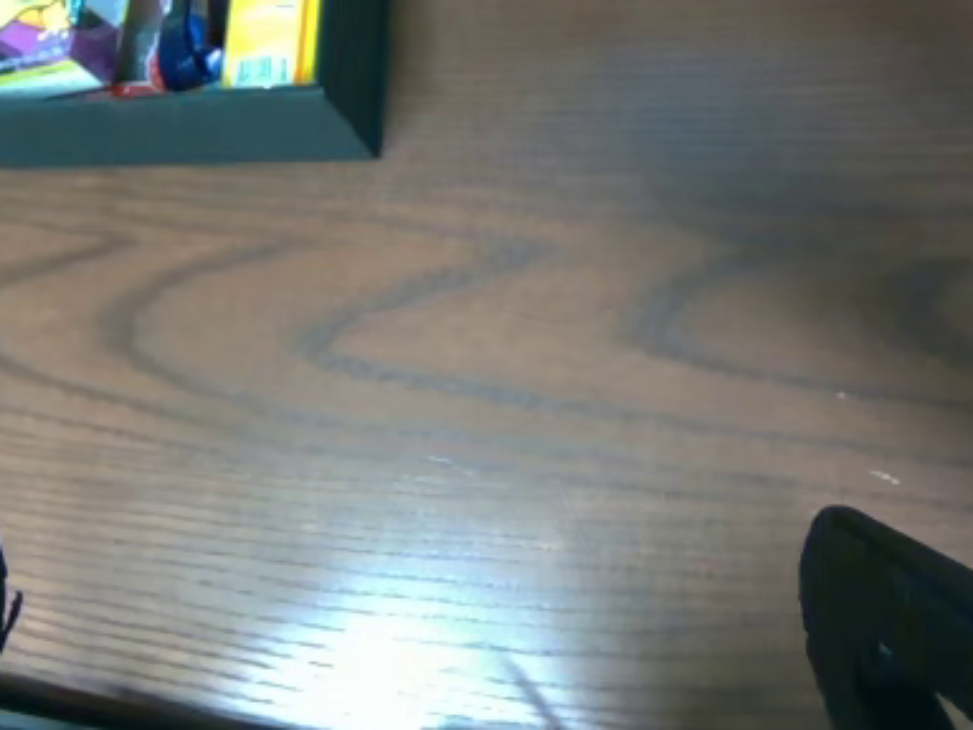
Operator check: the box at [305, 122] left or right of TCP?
left

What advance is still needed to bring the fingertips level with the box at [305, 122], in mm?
261

